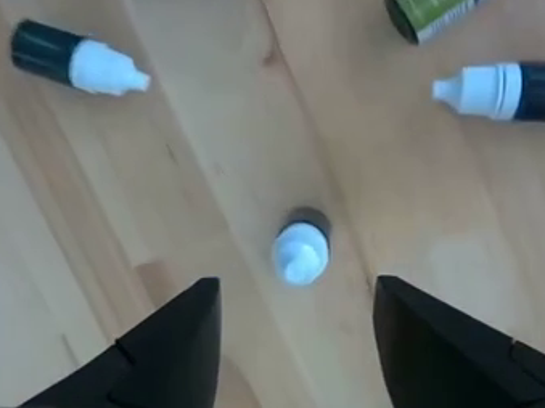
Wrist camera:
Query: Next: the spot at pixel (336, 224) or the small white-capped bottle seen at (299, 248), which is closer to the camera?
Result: That would be the small white-capped bottle seen at (299, 248).
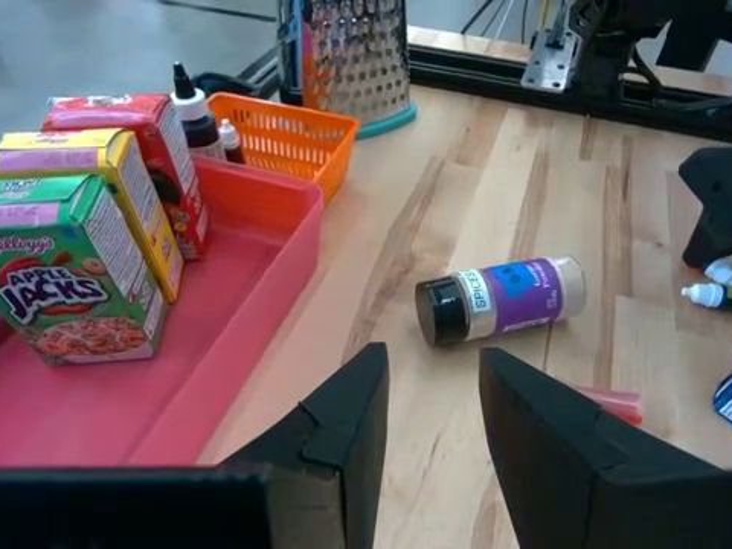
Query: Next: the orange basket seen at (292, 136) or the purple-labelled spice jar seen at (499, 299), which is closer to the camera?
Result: That would be the purple-labelled spice jar.
